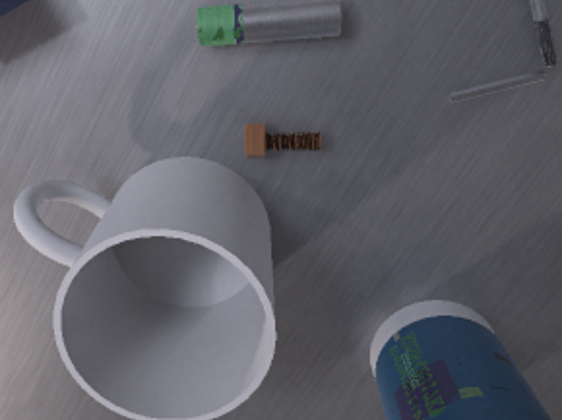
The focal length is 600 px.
The lateral and vertical move bringing the gripper in line with the bottle at pixel [469, 419] is 10.2 centimeters to the right and 11.7 centimeters down.
In this image, the mug at pixel [163, 293] sits on the gripper's left.
Depth-wise, along the approach, the bolt at pixel [278, 142] lies in front of the fingers by 21.4 centimeters.
The sideways and vertical offset from the gripper's axis to the battery at pixel [270, 22] is 2.4 centimeters to the right and 3.2 centimeters up.
In the pointing direction, the distance still to close between the jaws and the mug at pixel [163, 293] is 22.5 centimeters.
